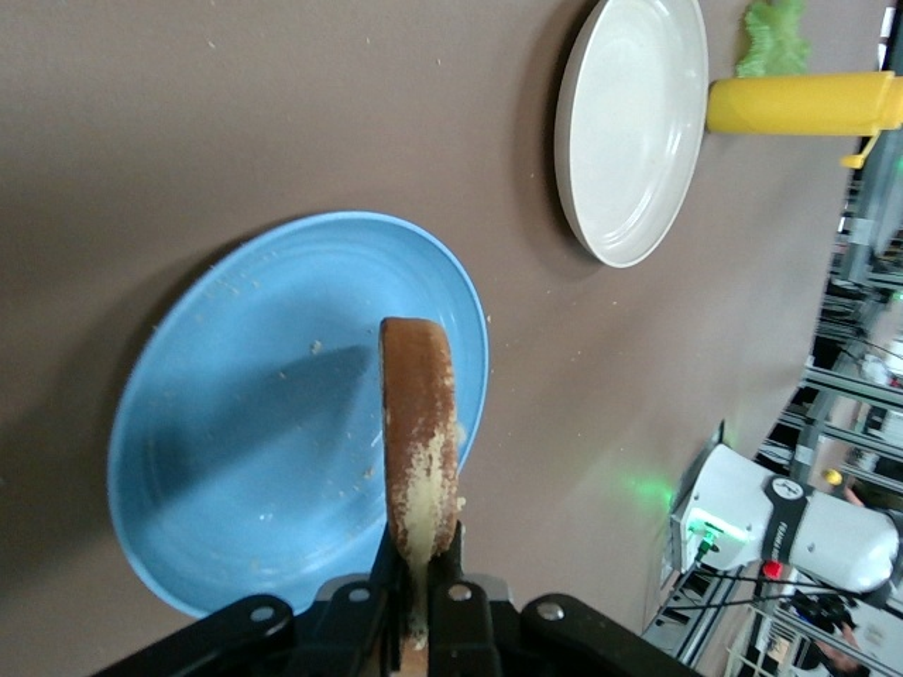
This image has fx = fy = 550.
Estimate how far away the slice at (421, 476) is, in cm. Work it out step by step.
Real size ≈ 7.7 cm
Edges: (415, 319), (427, 608)
Apparent size = √((427 − 415)² + (608 − 319)²) = 289 px
Depth = focal length × real size ÷ apparent size = 550 × 7.7 ÷ 289 = 14.7 cm
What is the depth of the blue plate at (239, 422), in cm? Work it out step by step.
Real size ≈ 19.4 cm
Edges: (140, 579), (445, 246)
Apparent size = √((445 − 140)² + (579 − 246)²) = 452 px
Depth = focal length × real size ÷ apparent size = 550 × 19.4 ÷ 452 = 23.6 cm
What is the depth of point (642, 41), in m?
0.39
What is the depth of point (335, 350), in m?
0.27
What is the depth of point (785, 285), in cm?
95.5
